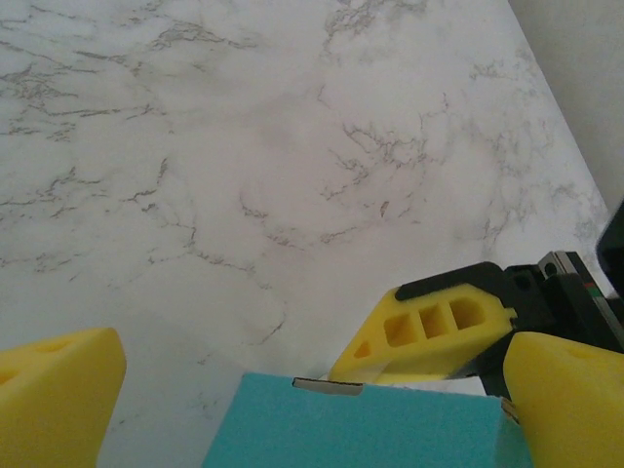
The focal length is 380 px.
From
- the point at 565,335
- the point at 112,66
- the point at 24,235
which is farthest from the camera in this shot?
the point at 112,66

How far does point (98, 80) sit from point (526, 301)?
0.202 meters

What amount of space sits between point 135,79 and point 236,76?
58 mm

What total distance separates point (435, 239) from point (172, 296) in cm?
20.1

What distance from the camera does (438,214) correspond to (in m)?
0.303

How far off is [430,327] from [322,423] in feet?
0.173

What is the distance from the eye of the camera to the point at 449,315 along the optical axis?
13.1cm

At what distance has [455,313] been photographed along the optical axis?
0.447ft

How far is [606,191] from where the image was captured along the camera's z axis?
566 millimetres

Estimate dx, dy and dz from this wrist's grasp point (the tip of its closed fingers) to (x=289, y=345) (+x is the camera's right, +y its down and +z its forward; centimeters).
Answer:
(-1.2, 3.0, 10.5)

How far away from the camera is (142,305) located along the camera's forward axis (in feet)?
0.540

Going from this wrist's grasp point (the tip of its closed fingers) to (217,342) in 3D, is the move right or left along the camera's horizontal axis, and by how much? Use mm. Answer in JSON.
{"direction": "left", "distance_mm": 45}

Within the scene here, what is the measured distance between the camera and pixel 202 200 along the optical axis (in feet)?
0.630

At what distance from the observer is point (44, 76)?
0.535 ft

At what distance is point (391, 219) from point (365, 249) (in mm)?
36

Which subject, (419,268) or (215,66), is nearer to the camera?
(215,66)

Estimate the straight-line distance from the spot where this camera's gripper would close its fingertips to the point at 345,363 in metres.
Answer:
0.041

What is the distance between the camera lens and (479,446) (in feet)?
0.284

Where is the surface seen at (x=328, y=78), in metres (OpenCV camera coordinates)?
(0.012, -0.108, 0.266)

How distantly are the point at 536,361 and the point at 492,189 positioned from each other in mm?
314

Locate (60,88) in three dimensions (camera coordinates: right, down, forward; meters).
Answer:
(-0.110, -0.063, 0.166)

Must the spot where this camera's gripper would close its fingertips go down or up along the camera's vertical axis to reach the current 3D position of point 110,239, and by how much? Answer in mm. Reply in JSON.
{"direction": "up", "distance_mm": 27}

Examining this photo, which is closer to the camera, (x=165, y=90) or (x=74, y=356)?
(x=74, y=356)

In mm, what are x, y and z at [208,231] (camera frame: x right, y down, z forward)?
(-51, 0, 190)

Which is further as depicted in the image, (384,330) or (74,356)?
(384,330)

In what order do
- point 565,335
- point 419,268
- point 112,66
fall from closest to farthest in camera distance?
point 565,335 → point 112,66 → point 419,268

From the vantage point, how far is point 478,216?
0.336m
